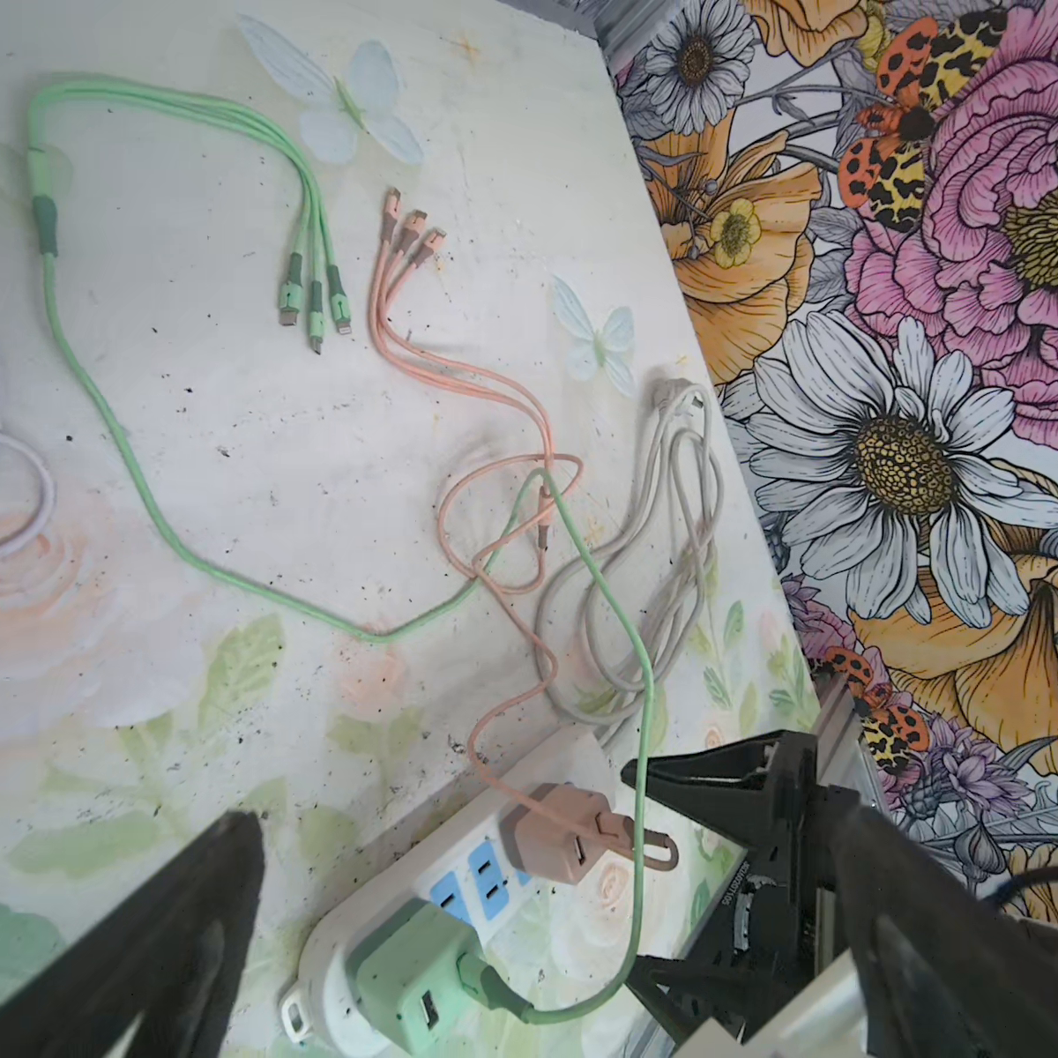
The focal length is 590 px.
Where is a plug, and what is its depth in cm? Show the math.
Location: (412, 997)
Endpoints: (378, 928), (459, 1018)
Apparent size = √((459 - 378)² + (1018 - 928)²) = 121 px
Actual size ≈ 4.8 cm
Distance = focal length × actual size / apparent size = 590 × 4.8 / 121 = 23.4 cm
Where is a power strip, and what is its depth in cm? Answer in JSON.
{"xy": [459, 868], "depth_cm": 29.6}
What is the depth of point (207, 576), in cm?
27.3
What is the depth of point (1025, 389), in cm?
52.4
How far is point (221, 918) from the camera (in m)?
0.09
